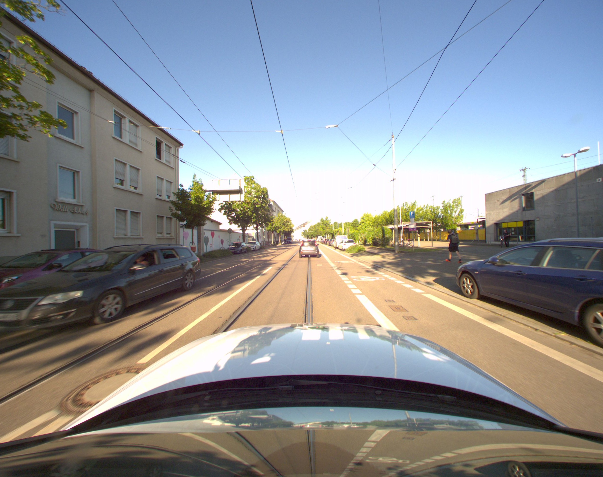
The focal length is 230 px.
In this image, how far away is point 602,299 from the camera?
3187 millimetres

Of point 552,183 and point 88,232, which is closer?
point 88,232

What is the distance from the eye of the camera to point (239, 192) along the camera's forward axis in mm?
21122

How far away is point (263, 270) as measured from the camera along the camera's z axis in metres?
11.1

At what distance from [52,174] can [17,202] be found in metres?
2.24

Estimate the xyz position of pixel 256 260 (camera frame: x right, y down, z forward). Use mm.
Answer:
(-3831, 1759, 17640)

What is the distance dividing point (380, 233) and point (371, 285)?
66.6 ft

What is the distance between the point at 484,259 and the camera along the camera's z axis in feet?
17.5

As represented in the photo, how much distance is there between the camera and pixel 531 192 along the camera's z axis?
24.3 m

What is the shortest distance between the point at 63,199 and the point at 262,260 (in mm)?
11290

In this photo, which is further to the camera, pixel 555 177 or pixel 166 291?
pixel 555 177

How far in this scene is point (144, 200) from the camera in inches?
654

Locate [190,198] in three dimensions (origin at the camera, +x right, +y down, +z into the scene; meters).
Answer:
(-9.40, -3.13, 18.45)

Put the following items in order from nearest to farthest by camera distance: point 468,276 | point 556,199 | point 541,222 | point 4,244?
point 468,276 < point 4,244 < point 556,199 < point 541,222

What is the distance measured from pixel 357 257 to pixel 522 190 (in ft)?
72.5

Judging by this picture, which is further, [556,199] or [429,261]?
[556,199]

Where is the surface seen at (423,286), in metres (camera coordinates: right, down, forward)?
(3.81, 1.56, 7.27)

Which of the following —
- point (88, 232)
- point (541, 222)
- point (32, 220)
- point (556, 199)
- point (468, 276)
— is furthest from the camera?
point (541, 222)

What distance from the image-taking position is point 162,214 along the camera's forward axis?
1869cm

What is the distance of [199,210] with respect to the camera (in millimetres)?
17891

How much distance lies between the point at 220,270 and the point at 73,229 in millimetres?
8305

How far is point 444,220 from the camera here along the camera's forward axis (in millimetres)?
42461

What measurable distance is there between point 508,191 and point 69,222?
3971 cm
